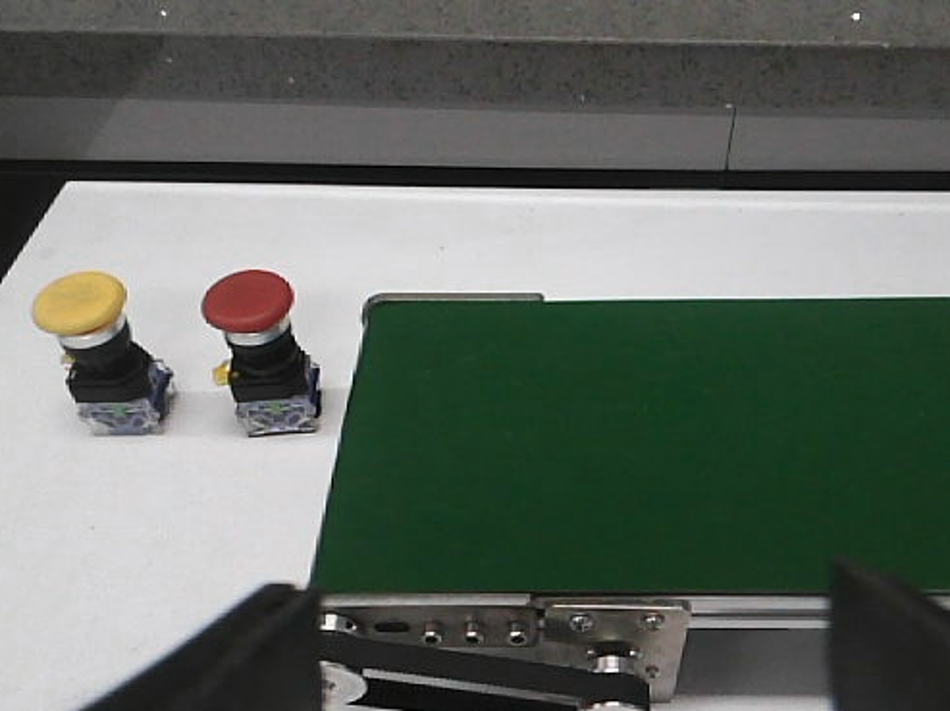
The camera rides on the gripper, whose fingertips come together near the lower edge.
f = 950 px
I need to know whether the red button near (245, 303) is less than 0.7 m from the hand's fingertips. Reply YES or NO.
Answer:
YES
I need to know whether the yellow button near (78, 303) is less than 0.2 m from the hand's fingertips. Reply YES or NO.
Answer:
NO
